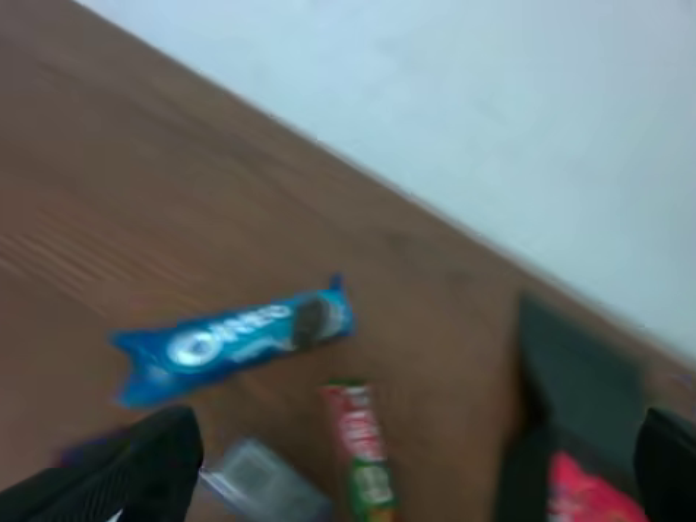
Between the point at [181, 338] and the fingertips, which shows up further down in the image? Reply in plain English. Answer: In the image, the fingertips appear further down.
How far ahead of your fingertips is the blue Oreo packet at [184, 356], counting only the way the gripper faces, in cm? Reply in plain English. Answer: 19.1 cm ahead.
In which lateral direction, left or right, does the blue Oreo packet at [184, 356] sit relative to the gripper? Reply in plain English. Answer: Left, no doubt.
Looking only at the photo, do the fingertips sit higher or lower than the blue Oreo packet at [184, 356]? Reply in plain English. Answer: In the photo, the fingertips appear lower than the blue Oreo packet at [184, 356].
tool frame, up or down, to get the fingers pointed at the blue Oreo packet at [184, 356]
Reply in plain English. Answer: Go down.
